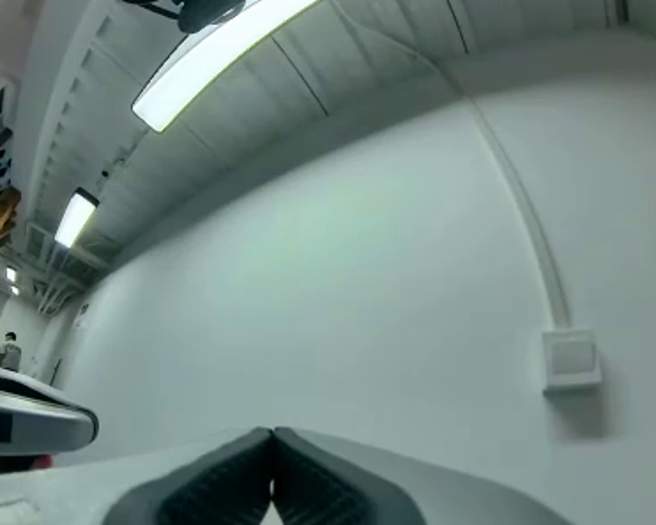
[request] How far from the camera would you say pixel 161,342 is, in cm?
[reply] Around 97.8 cm
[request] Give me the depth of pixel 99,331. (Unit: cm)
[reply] Around 156.3 cm
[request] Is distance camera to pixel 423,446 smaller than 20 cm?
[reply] Nope
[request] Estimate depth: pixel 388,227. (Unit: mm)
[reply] Around 707 mm
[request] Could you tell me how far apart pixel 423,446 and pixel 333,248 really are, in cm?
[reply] Around 53.2 cm
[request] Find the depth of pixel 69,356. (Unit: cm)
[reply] Around 180.0 cm
